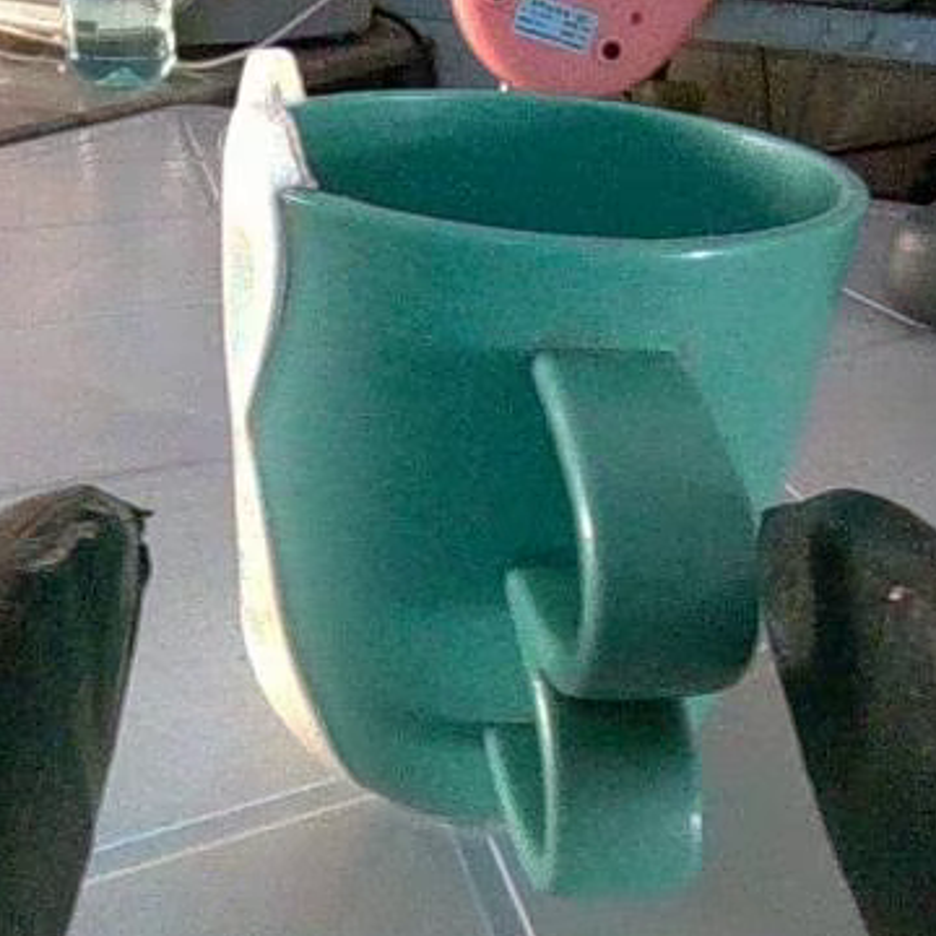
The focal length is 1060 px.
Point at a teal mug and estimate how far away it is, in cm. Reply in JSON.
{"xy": [529, 321], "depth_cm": 9.9}
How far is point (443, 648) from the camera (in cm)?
12.0
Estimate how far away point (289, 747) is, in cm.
16.5
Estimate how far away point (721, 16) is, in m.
0.481
